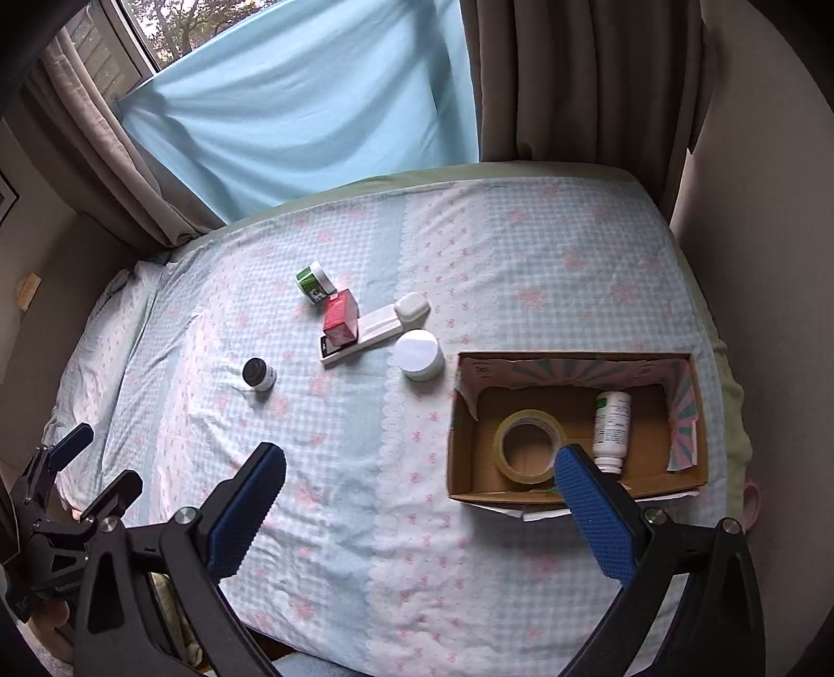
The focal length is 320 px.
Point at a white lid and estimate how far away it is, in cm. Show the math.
Pixel: (418, 353)
Edges: (401, 336), (437, 374)
Apparent size = √((437 − 401)² + (374 − 336)²) = 52 px
Real size ≈ 7.9 cm
Depth = focal length × real size / apparent size = 320 × 7.9 / 52 = 48.6 cm
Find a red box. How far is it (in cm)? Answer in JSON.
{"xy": [343, 311], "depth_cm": 51.3}
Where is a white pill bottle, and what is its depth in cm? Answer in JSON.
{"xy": [612, 422], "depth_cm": 34.7}
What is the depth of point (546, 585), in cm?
31.3
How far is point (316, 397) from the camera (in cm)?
52.6
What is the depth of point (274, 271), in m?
0.693
